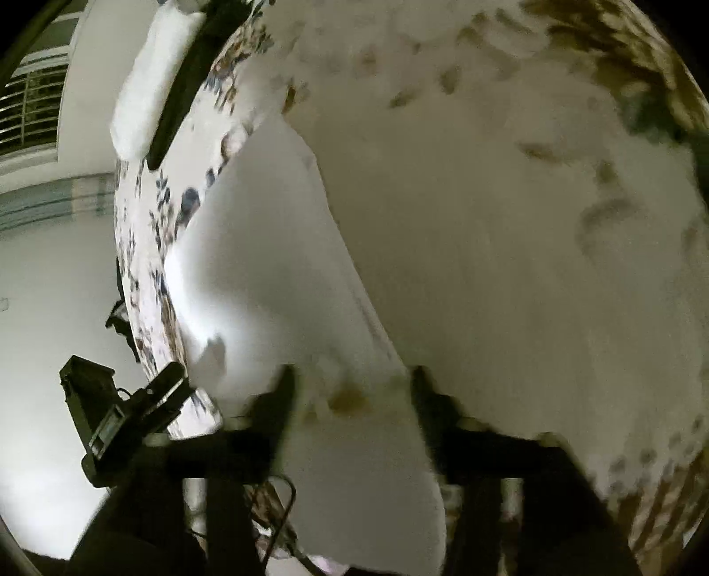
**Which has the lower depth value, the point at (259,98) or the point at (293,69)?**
The point at (293,69).

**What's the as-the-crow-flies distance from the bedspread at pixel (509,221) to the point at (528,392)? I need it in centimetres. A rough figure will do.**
8 centimeters.

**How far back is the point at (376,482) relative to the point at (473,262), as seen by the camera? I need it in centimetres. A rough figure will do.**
5 centimeters.

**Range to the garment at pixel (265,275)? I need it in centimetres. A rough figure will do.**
19 centimeters.

